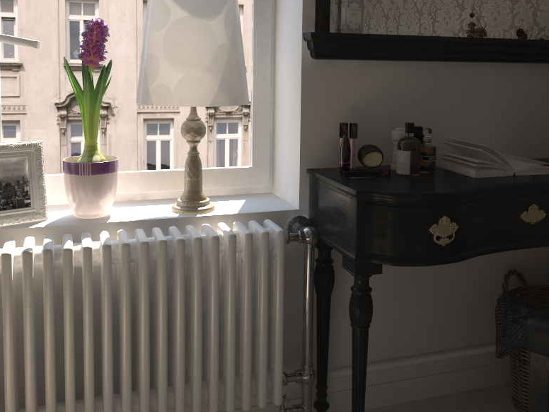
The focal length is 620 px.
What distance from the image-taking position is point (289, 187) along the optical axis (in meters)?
2.04

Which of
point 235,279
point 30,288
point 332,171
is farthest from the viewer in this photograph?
point 332,171

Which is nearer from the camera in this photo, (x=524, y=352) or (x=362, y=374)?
(x=362, y=374)

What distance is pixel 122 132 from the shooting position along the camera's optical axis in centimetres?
200

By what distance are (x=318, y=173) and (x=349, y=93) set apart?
285 mm

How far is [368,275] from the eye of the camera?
1712 mm

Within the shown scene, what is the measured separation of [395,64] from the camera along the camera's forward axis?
1.97 metres

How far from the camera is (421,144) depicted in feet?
6.22

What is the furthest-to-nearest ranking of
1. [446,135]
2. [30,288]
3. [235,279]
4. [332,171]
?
[446,135], [332,171], [235,279], [30,288]

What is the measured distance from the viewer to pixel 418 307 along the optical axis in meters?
2.19

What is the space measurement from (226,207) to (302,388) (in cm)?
60

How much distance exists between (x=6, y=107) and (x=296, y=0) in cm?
94

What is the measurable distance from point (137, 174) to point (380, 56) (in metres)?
0.86

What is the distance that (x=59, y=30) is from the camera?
187 centimetres

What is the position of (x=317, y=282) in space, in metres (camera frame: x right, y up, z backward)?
(0.13, -0.23, -1.98)

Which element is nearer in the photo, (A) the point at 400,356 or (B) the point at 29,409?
(B) the point at 29,409

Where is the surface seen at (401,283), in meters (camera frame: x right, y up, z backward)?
(0.43, -0.26, -2.15)

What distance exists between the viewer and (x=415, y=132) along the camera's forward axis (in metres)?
1.96

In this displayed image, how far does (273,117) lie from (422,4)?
2.06ft

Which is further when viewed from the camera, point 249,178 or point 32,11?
point 249,178

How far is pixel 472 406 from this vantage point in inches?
87.3

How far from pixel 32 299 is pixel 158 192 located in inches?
23.2

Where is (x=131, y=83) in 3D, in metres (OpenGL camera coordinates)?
(-0.46, 0.39, -1.97)
